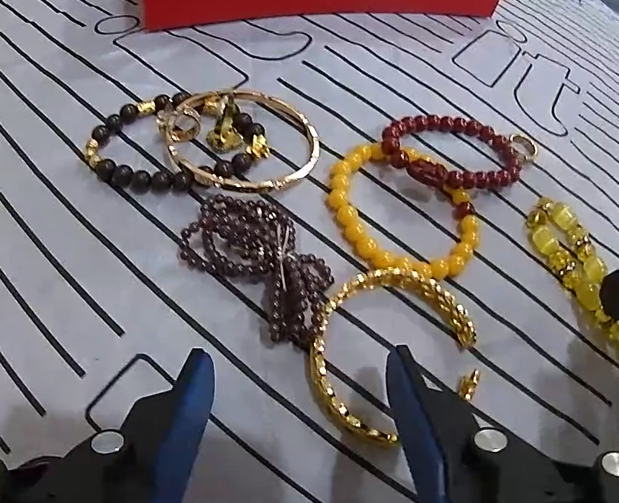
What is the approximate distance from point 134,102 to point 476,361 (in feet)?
0.58

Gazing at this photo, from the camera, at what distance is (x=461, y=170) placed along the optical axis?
18.9 centimetres

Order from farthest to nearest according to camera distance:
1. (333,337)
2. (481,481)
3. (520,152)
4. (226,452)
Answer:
(520,152), (333,337), (226,452), (481,481)

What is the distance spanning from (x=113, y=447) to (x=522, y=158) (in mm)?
209

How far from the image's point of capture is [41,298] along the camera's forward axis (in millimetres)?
130

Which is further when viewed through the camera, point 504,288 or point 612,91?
point 612,91

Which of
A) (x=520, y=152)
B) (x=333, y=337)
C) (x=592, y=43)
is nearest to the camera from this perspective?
(x=333, y=337)

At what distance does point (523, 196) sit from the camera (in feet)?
0.62

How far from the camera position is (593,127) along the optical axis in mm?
228

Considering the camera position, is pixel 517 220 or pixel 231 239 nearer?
pixel 231 239

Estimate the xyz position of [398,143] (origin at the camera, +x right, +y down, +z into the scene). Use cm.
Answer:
(3.8, -4.5, 18.1)

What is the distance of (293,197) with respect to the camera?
167mm

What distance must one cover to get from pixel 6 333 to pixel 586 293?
0.727 ft

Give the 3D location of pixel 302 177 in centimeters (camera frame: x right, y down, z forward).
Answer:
(-0.3, -2.9, 17.1)

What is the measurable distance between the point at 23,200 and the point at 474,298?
0.584ft

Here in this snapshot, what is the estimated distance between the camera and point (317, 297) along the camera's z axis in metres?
0.14

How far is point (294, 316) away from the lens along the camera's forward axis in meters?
0.14

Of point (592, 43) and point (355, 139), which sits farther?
point (592, 43)

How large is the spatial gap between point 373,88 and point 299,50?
4.4 centimetres

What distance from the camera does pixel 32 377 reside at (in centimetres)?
11.7

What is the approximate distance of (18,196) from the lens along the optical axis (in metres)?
0.15

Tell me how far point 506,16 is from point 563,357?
0.876 feet

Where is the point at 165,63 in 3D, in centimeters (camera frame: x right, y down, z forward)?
(-7.0, -9.1, 19.4)
